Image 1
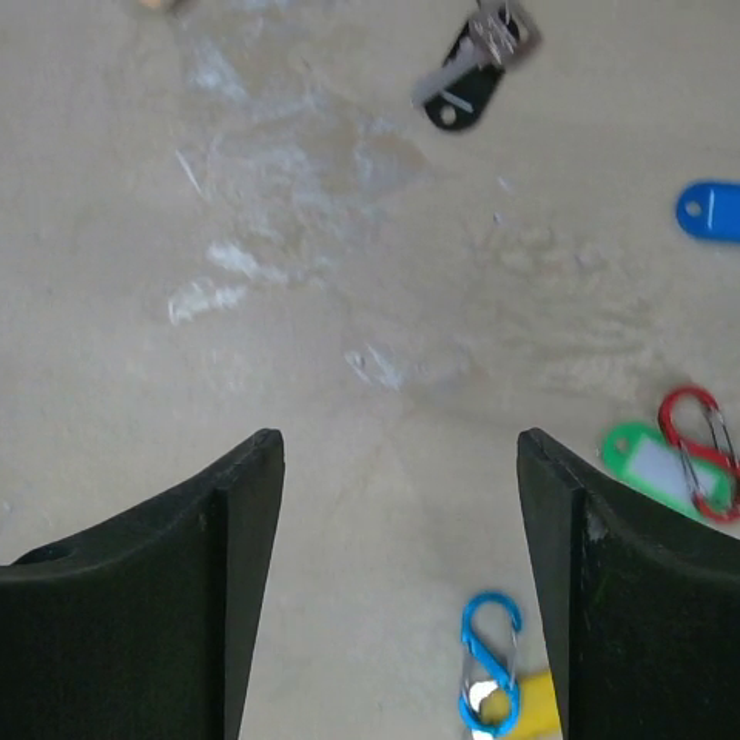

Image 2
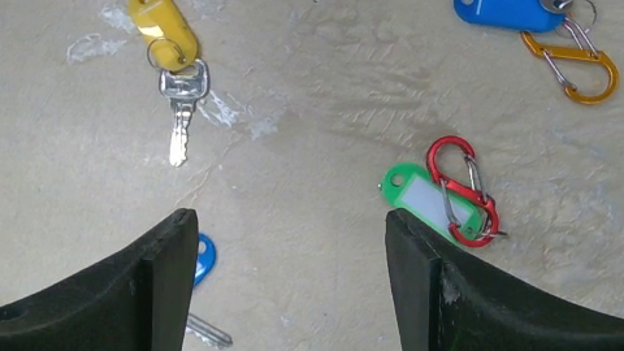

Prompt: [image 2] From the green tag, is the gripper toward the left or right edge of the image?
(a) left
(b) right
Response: (a)

